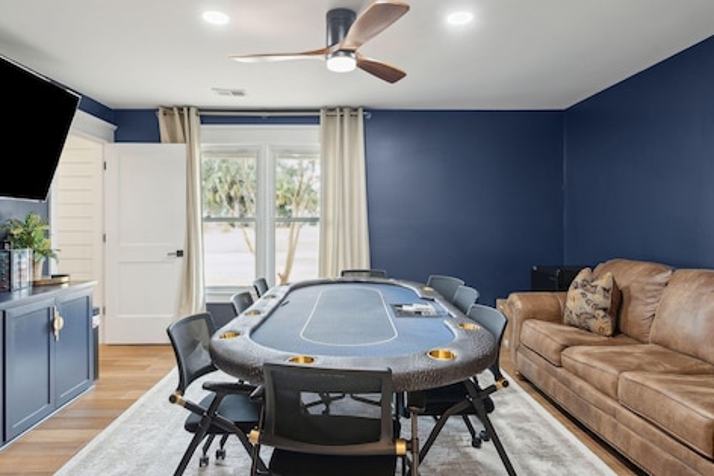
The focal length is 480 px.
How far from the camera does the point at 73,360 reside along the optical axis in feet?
11.3

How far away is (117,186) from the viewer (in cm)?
499

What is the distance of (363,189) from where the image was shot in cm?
518

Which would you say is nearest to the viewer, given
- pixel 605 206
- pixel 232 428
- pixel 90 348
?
pixel 232 428

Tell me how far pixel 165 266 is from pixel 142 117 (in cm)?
170

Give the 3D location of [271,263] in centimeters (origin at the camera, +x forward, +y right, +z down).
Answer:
(538, -97, 28)

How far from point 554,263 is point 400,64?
3.03 meters

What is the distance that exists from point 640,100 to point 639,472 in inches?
116

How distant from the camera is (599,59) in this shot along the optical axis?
145 inches

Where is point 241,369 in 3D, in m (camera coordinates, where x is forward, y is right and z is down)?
(1.75, -0.42, 0.48)

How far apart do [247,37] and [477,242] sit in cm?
338

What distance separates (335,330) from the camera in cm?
228

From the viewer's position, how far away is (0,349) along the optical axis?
2.68m

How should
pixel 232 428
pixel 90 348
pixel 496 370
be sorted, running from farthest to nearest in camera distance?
pixel 90 348, pixel 496 370, pixel 232 428

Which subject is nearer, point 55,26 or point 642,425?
point 642,425

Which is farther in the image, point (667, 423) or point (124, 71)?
point (124, 71)

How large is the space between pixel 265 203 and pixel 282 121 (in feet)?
3.07

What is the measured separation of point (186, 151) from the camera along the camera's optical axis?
5044mm

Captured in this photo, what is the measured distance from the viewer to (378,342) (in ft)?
6.77

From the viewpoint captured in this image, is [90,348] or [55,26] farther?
[90,348]

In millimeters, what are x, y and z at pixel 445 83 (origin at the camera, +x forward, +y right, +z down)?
(4303, 801, -1405)

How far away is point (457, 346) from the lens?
1.96 meters

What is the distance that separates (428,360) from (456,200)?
3813mm
